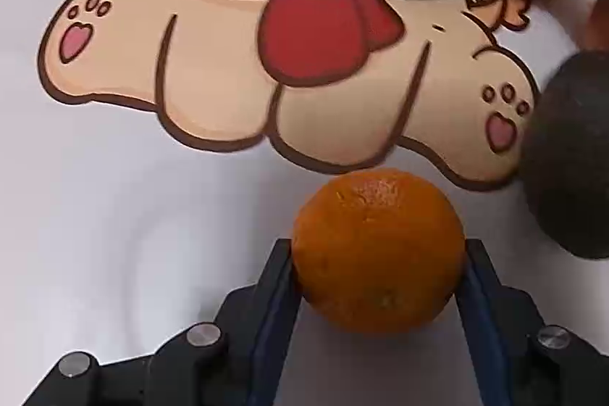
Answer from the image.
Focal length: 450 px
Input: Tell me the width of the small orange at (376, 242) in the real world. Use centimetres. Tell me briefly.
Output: The estimated width of the small orange at (376, 242) is 4.1 cm.
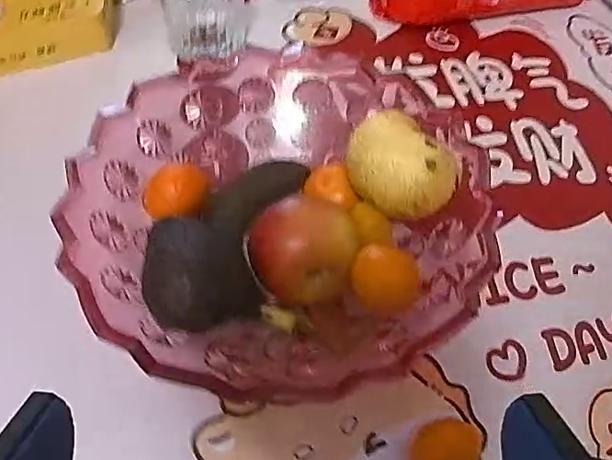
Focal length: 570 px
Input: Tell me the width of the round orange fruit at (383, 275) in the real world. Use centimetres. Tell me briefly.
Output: The estimated width of the round orange fruit at (383, 275) is 4.0 cm.
